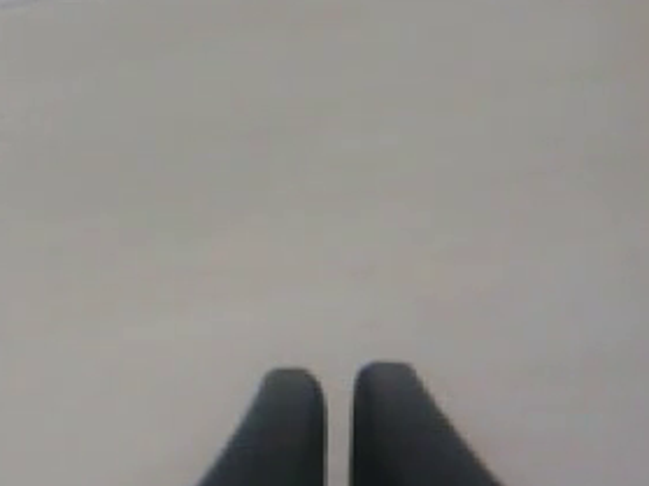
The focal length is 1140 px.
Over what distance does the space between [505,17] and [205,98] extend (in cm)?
15.3

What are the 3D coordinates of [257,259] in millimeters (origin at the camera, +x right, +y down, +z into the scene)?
(-26, 6, 448)

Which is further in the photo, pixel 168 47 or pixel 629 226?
pixel 168 47

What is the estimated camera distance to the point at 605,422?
0.351 meters

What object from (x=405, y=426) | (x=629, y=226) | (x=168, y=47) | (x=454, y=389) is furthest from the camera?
(x=168, y=47)

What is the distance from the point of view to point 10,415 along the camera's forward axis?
1.340 ft

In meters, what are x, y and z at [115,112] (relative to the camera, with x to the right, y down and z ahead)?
(-0.104, -0.065, 0.566)

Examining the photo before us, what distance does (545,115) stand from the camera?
1.579 ft

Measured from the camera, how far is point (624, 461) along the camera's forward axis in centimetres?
33.8

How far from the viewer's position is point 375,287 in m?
0.419

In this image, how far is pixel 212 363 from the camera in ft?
1.336

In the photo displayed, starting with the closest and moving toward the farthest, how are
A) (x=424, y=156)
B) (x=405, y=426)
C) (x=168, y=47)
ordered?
(x=405, y=426), (x=424, y=156), (x=168, y=47)

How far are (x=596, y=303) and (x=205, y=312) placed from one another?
14.3cm

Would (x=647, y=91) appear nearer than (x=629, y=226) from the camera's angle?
No

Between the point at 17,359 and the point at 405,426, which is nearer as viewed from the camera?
the point at 405,426

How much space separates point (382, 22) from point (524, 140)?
0.467 ft

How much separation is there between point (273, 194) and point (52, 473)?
153mm

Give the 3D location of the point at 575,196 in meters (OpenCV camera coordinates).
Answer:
(0.096, -0.018, 0.436)

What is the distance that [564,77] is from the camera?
50.1 centimetres

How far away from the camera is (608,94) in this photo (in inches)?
19.04

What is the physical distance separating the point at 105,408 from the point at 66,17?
337 millimetres

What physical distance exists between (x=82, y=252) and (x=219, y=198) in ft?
0.200

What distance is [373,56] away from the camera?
21.85 inches
